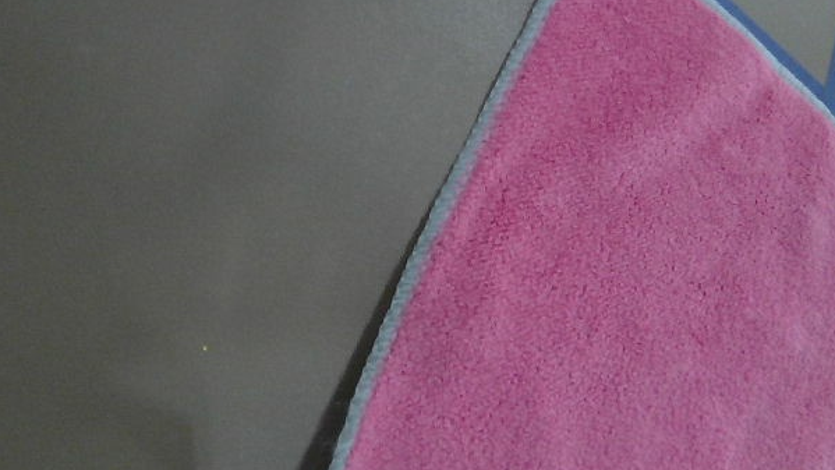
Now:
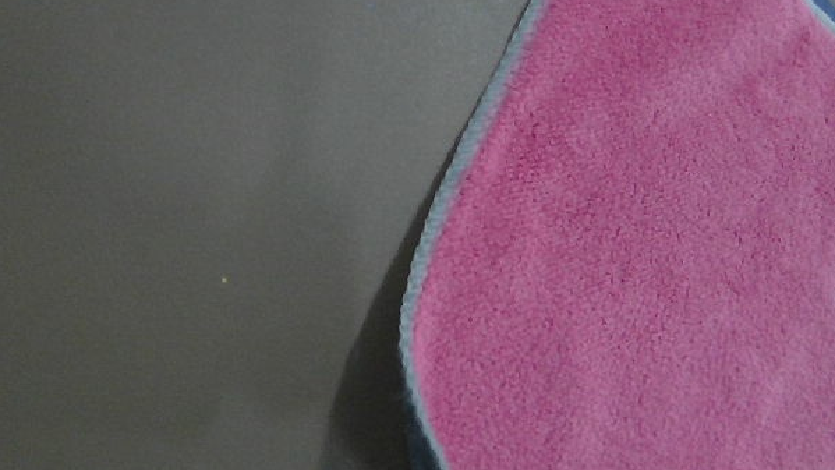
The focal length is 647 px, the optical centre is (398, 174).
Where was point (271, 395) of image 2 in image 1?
[251, 454]
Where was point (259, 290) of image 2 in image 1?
[241, 356]
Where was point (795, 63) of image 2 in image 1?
[758, 121]
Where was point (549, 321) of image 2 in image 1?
[518, 377]
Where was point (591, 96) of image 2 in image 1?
[559, 162]
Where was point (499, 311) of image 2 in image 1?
[469, 369]
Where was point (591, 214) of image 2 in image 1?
[559, 273]
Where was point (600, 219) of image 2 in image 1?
[567, 278]
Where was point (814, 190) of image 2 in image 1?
[777, 242]
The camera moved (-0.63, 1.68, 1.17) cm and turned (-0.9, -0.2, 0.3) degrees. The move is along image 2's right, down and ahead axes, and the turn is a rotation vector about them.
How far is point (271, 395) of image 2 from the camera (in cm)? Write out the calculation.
In image 1: (251, 454)
Lens distortion: small
With the camera's turn undone = (251, 454) rotated by (0.9, 0.2, -0.3) degrees = (256, 443)
Parallax in y = 443 − 395 = 48 px
Pixels from centre = 443 − 174 = 269 px
Depth = (focal length × move down − pixels from centre × move ahead) / parallax = (647 × 1.68 − 269 × 1.17) / 48 = (1086.96 − 314.73) / 48 = 772.23 / 48 = 16.1 cm
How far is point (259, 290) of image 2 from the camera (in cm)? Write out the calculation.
In image 1: (241, 356)
Lens distortion: small
With the camera's turn undone = (241, 356) rotated by (0.9, 0.2, -0.3) degrees = (245, 346)
Parallax in y = 346 − 290 = 56 px
Pixels from centre = 346 − 174 = 172 px
Depth = (focal length × move down − pixels from centre × move ahead) / parallax = (647 × 1.68 − 172 × 1.17) / 56 = (1086.96 − 201.24) / 56 = 885.72 / 56 = 15.8 cm
